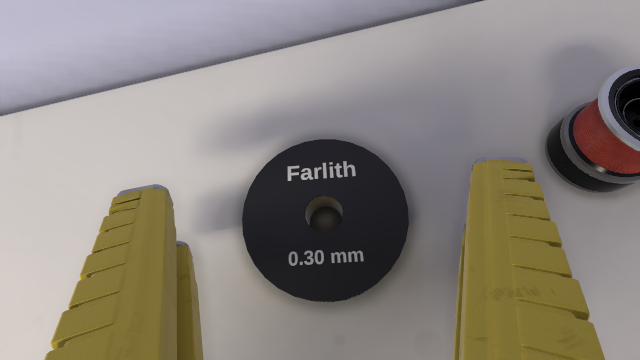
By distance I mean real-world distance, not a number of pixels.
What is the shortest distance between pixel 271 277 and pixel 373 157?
0.076m

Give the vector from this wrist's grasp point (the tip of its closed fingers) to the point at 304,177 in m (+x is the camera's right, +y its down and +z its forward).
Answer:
(-0.008, -0.016, 0.019)

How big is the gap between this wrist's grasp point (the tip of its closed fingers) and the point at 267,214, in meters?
0.030

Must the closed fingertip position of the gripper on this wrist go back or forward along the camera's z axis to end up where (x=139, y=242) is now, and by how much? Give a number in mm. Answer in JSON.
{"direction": "back", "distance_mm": 44}

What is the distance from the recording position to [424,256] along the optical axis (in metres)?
0.167

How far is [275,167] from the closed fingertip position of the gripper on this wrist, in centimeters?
3.9

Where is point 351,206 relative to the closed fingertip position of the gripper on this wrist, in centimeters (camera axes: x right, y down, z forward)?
(1.5, -0.2, 1.2)

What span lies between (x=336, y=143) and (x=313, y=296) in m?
0.075

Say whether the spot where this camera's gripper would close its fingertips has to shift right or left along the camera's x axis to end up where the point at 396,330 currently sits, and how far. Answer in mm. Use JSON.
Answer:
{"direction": "right", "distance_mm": 36}

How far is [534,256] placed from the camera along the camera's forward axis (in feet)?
0.263

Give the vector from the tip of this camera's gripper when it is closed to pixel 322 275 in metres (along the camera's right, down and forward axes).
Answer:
(0.001, 0.028, 0.002)

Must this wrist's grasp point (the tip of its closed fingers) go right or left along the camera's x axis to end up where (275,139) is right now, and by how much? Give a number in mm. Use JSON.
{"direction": "left", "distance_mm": 27}

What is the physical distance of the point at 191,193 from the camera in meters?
0.190

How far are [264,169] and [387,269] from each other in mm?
77

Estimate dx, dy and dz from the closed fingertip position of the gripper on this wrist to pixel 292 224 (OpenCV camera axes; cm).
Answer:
(-1.3, 0.7, 1.2)

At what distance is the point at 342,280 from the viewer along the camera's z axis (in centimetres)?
14.7

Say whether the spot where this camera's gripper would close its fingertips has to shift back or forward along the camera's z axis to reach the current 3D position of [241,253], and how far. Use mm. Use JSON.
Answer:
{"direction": "forward", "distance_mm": 29}

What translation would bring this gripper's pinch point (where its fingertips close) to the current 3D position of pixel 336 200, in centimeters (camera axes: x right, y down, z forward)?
(0.8, -0.5, 1.5)

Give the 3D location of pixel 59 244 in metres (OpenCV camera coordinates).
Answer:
(-0.146, 0.036, 0.185)

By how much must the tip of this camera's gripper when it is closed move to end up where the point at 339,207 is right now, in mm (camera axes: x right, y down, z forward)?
(9, -1, 21)
